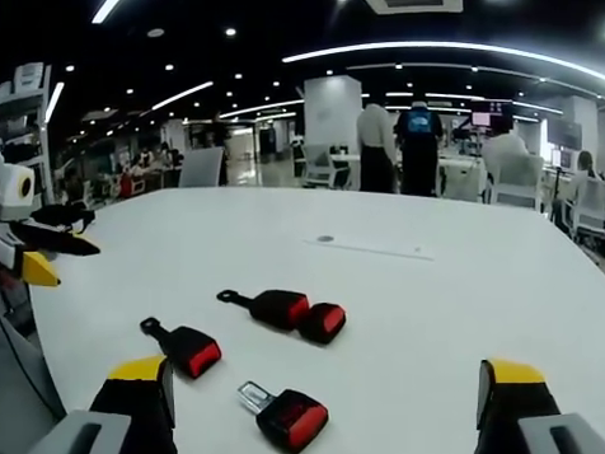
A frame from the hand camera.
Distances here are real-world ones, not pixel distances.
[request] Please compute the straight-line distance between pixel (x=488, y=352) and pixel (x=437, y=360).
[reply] approximately 72 mm
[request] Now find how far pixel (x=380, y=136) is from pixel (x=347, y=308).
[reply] approximately 2510 mm
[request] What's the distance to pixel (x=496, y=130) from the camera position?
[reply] approximately 2643 mm
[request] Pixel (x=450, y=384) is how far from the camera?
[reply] approximately 213 mm
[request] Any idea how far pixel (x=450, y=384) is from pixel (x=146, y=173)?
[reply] approximately 5547 mm
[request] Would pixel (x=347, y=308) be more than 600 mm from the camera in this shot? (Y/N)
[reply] N
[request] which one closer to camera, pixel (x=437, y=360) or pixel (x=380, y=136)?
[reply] pixel (x=437, y=360)
